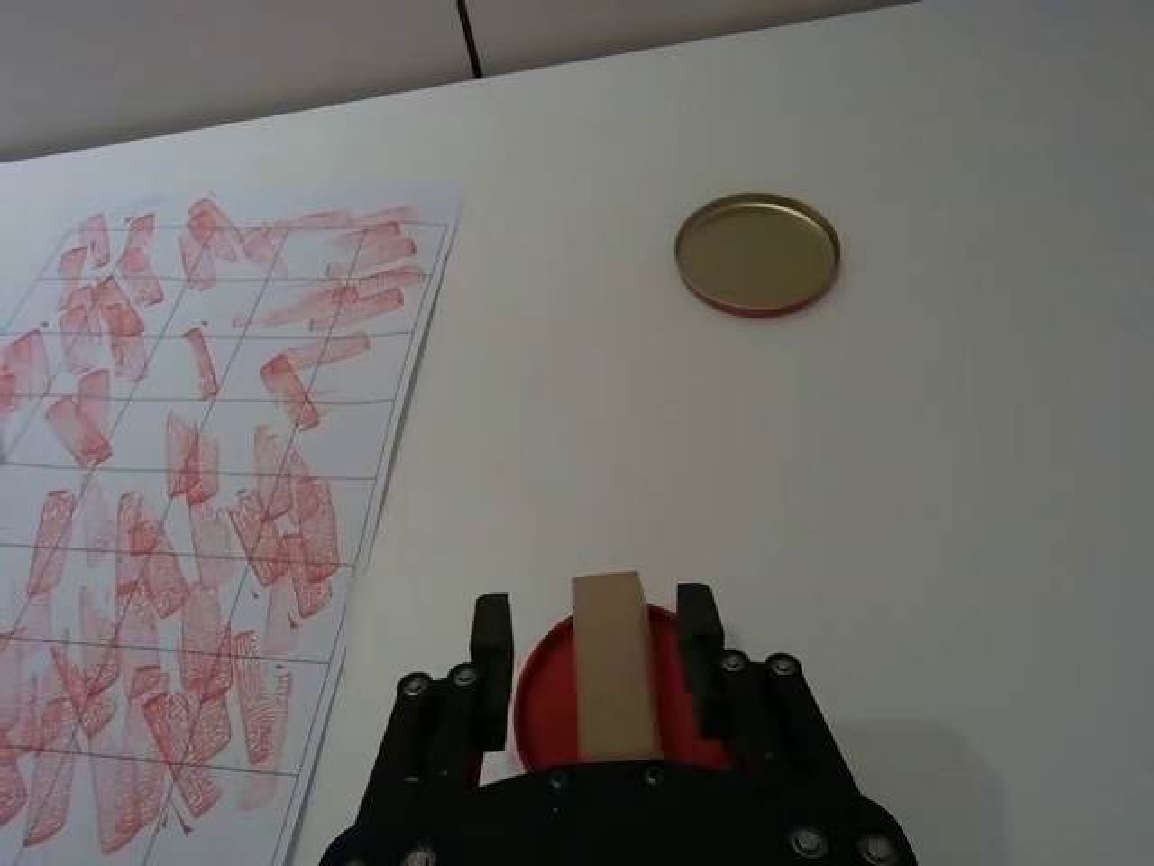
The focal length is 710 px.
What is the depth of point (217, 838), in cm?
19.5
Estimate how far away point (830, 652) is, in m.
0.204
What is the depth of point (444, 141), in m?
0.351
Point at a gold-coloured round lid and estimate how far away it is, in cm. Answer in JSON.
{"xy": [760, 253], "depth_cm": 28.5}
